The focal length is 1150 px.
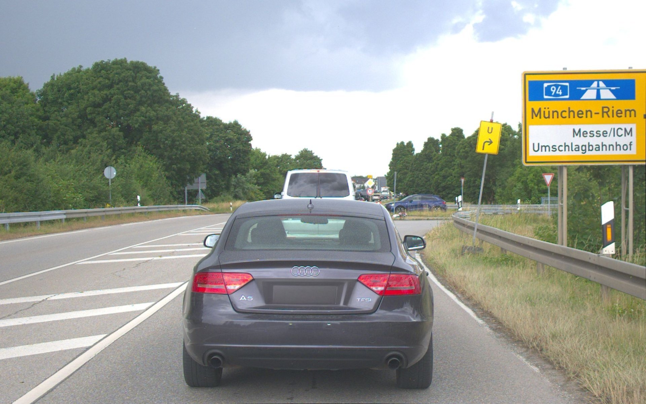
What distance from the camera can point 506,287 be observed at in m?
15.6

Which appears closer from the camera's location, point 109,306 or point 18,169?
point 109,306

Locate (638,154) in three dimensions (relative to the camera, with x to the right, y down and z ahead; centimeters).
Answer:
(501, -69, 1821)

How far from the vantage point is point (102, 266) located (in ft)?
69.9

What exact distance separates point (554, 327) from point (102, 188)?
46.2 m

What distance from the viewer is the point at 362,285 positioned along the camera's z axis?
7.43 meters

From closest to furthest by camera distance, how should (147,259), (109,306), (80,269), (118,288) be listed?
1. (109,306)
2. (118,288)
3. (80,269)
4. (147,259)

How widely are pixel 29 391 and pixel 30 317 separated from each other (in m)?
4.79

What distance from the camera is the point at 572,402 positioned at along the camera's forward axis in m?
8.14

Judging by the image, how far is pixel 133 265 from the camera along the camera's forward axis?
21.5 metres

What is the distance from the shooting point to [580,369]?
9106 mm

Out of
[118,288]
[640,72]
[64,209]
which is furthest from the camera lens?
[64,209]

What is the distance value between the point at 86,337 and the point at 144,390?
3017 mm

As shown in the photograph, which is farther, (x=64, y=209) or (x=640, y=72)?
(x=64, y=209)

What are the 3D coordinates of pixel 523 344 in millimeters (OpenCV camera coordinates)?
(1932, 1388, 10979)

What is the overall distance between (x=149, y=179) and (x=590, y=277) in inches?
2584

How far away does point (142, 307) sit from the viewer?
14352 millimetres

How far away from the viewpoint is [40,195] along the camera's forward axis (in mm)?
43889

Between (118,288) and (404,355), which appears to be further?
(118,288)

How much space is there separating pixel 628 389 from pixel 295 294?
94.0 inches

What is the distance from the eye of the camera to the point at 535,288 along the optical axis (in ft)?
47.0

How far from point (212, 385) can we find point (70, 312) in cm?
615

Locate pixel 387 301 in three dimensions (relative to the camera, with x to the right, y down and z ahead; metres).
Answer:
(0.43, 0.67, 7.48)
